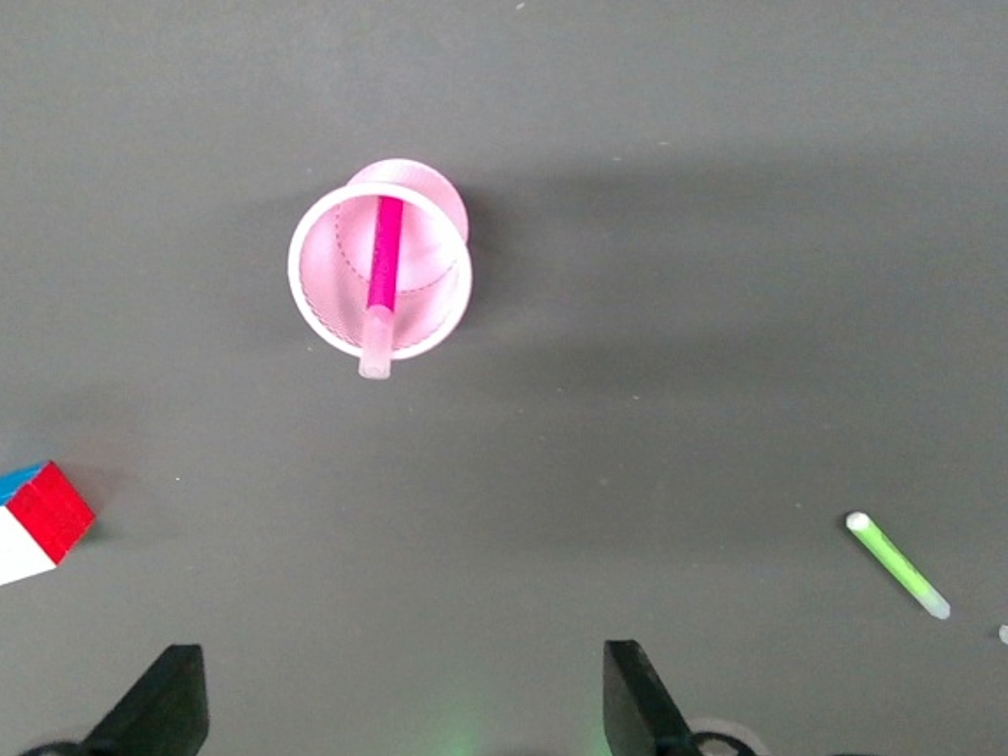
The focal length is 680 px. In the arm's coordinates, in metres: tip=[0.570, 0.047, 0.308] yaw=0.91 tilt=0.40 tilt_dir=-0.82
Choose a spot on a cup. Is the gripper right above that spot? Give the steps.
Cup: pixel (437, 317)
Going straight down, the gripper lands at: (462, 302)
Error right in the picture ≈ -0.010 m
Error up in the picture ≈ 0.016 m (as if seen from straight overhead; perspective puts the point's pixel below the landing spot)
Picture right, in the arm's axes = (cos(yaw), sin(yaw)) = (cos(0.91), sin(0.91)) = (0.614, 0.790)
Picture up, in the arm's axes = (-sin(yaw), cos(yaw)) = (-0.790, 0.614)
Move = error right × picture right + error up × picture up = -0.010 × (0.614, 0.790) + 0.016 × (-0.790, 0.614) = (-0.019, 0.002) m
Goal = tip + move = (0.570, 0.047) + (-0.019, 0.002) = (0.551, 0.049) m
Distance to move = √((-0.019)² + 0.002²) = 0.019 m
Lined up (within 0.02 m)? 0.019 < 0.02, so yes
